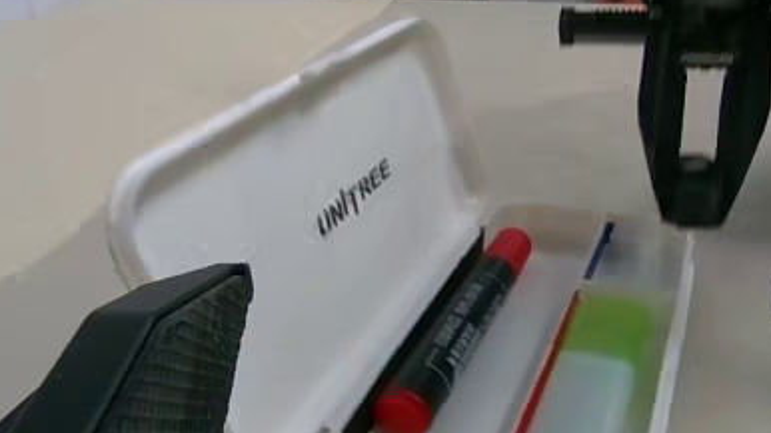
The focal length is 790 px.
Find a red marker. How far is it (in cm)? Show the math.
Pixel: (444, 336)
Edges: (435, 322), (474, 351)
Apparent size = sqrt((474 - 435)^2 + (351 - 322)^2) = 49 px
Actual size ≈ 1.6 cm
Depth = focal length * actual size / apparent size = 790 * 1.6 / 49 = 25.8 cm
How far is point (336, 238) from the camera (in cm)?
25.0
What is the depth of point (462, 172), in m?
0.32
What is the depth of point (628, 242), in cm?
32.9
